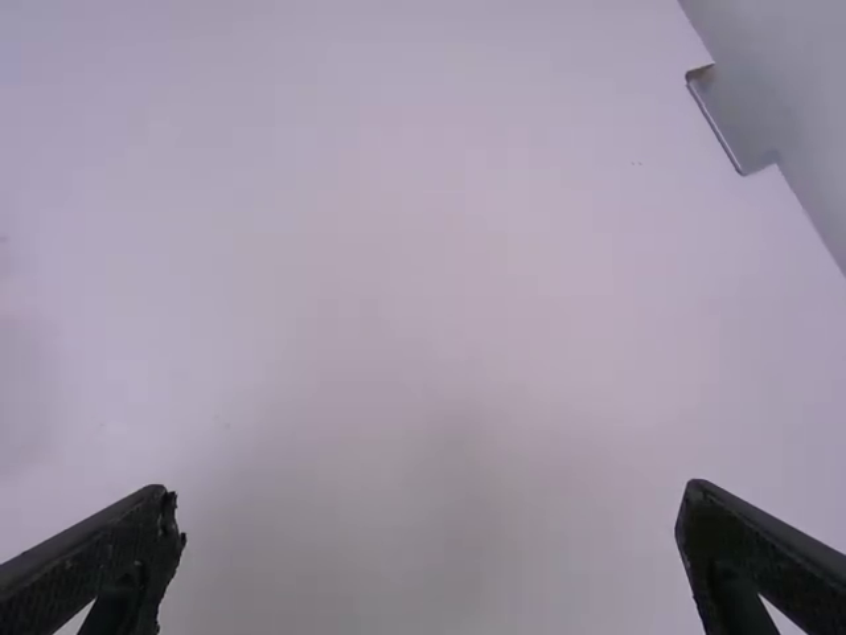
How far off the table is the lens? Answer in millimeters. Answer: 183 millimetres
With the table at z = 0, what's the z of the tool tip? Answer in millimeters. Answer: 87 millimetres
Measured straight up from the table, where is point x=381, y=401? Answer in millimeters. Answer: 0 millimetres
